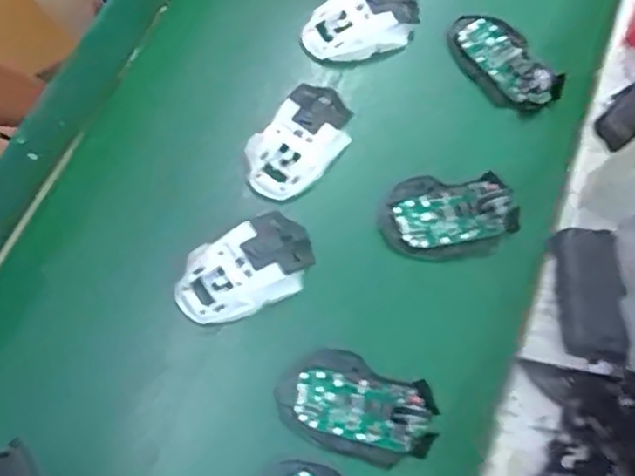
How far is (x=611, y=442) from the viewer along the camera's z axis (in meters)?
0.573

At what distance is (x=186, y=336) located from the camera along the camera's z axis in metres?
0.645

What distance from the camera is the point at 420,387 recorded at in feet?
1.844

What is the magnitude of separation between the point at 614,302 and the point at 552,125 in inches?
6.88

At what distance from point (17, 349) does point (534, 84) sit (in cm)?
53.0

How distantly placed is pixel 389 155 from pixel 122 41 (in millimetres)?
281

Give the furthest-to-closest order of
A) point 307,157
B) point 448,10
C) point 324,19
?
1. point 448,10
2. point 324,19
3. point 307,157

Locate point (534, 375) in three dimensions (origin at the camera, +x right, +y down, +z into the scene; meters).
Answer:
(0.160, 0.104, 0.590)

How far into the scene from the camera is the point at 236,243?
21.48 inches

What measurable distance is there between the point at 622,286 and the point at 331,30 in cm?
32.7

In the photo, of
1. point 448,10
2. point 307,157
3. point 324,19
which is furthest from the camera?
point 448,10

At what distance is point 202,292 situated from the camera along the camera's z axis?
54.4 centimetres

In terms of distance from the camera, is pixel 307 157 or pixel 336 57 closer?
pixel 307 157

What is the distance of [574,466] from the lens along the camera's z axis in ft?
1.893

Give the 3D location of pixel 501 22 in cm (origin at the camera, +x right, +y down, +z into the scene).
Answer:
(17.4, -21.4, 72.2)

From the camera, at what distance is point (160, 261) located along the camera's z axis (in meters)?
0.660

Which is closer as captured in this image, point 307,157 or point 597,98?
point 307,157

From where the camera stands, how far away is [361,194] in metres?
0.706

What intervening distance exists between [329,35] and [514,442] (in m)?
0.380

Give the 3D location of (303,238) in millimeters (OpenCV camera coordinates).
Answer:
(-15, -1, 584)

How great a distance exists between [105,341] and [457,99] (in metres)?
0.405

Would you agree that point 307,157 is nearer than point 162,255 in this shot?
Yes

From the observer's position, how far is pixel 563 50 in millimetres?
736
